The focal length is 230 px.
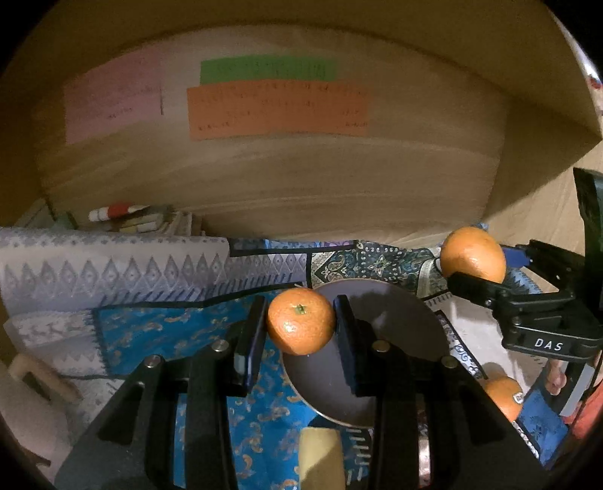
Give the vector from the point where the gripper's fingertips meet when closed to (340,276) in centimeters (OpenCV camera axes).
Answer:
(5.7, 1.4, 20.5)

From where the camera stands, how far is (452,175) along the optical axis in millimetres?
311

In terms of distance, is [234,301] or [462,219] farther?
[462,219]

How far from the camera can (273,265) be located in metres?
0.294

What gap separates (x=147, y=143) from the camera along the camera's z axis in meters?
0.196

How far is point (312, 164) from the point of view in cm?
26.1

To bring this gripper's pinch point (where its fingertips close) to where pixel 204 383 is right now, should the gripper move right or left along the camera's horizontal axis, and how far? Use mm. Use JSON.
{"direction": "left", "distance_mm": 28}

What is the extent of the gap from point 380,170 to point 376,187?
24 millimetres

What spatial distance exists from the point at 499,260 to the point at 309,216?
228mm

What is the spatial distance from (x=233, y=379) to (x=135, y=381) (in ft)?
0.108

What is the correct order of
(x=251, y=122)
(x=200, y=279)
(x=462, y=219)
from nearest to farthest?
1. (x=200, y=279)
2. (x=251, y=122)
3. (x=462, y=219)

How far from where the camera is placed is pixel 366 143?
0.845 feet

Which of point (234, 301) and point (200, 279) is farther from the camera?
point (234, 301)

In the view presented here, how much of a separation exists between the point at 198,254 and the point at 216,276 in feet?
0.104

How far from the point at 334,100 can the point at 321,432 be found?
0.322 metres

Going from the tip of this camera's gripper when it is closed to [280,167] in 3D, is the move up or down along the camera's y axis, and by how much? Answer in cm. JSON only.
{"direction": "up", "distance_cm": 12.1}

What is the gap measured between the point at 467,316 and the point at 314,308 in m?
0.301

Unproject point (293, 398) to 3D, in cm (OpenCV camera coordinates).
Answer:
(-0.8, 15.2, 18.9)

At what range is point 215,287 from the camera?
0.696 feet

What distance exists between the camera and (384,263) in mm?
347

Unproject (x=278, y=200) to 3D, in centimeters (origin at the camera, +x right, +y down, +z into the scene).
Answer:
(-2.8, -5.2, 27.9)

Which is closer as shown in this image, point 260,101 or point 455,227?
point 260,101

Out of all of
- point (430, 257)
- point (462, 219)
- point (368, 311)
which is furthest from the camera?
point (462, 219)

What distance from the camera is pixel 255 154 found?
239mm

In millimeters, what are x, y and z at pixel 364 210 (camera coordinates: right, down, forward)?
(88, -46, 315)

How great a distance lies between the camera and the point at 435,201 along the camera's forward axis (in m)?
0.334

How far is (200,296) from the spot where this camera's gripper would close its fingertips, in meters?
0.112
